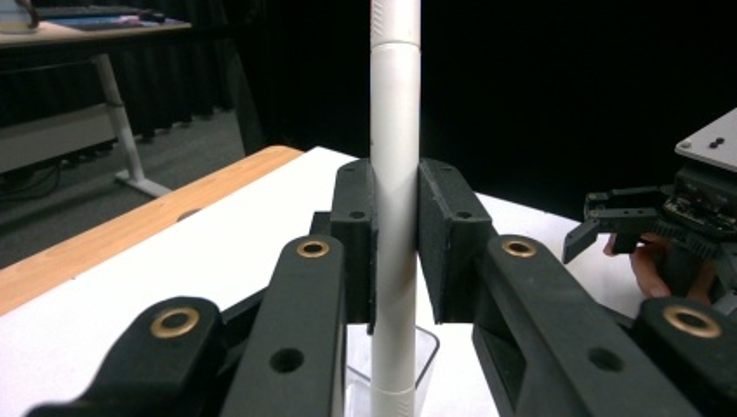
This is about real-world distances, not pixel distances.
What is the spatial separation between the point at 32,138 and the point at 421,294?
5.621 ft

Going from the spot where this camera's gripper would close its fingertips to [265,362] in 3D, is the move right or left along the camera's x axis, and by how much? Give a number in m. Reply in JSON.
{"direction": "left", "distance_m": 0.018}

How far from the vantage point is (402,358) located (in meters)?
0.116

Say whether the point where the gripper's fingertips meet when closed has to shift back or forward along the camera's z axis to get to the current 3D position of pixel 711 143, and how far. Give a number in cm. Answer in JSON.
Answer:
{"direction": "forward", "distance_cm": 16.0}

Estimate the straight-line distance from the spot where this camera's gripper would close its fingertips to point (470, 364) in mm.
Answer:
259

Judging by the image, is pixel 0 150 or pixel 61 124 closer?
pixel 0 150

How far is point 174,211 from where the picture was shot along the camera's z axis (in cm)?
51.1

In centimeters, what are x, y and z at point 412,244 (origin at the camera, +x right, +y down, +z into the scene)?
(1.3, 1.0, 11.2)

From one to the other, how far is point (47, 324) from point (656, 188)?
53.1cm

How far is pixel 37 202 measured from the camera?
1668 mm

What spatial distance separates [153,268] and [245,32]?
112.9 cm

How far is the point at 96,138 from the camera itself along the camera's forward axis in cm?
161.5

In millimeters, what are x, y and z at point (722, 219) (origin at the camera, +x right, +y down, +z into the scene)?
(260, 8, 275)

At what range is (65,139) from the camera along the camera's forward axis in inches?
59.46

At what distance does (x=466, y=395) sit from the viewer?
0.951ft

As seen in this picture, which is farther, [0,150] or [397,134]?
[0,150]

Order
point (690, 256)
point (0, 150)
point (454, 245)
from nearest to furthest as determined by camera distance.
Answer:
point (454, 245) < point (690, 256) < point (0, 150)

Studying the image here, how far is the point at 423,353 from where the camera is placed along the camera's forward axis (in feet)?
0.731

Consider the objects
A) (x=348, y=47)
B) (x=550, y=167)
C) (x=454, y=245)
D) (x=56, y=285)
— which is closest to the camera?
(x=454, y=245)

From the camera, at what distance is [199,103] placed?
2.573 m

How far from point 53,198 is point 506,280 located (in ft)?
7.189

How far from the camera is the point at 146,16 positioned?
125.8 centimetres

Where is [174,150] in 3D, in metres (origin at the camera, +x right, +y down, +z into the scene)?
(-1.144, -0.346, 2.216)

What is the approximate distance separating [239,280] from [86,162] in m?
2.183

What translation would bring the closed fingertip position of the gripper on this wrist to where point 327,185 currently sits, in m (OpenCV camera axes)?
(-0.066, -0.031, 0.455)

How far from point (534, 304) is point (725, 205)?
0.312 meters

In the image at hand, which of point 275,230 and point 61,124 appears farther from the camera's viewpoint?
point 61,124
